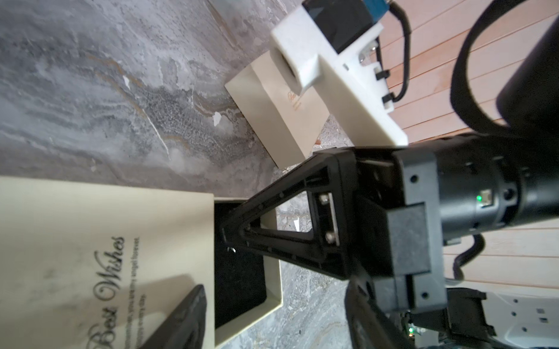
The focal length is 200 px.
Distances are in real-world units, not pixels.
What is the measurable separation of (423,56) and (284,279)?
731 millimetres

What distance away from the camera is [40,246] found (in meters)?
0.061

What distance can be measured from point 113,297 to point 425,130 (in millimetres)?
777

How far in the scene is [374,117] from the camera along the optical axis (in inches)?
3.65

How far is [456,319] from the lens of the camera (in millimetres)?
353

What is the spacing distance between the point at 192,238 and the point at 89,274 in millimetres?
37

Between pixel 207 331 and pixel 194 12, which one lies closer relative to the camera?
pixel 207 331

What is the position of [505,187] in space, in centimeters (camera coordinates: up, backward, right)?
(-0.5, -9.2, 10.2)

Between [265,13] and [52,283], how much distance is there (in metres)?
0.291

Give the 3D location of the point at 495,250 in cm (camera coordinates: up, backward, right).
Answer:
(-20.0, -56.9, 60.6)

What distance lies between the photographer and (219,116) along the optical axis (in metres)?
0.169

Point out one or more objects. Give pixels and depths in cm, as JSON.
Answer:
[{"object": "tiny silver earring", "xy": [232, 249], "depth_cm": 13.0}, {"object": "cream drawer-style jewelry box", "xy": [88, 225], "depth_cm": 6.8}]

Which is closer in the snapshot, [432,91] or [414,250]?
[414,250]

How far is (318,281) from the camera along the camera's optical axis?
227 mm

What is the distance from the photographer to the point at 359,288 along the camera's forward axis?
0.087 meters

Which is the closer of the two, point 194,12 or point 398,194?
point 398,194

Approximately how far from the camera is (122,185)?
111 millimetres

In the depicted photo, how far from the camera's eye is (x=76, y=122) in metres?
0.102
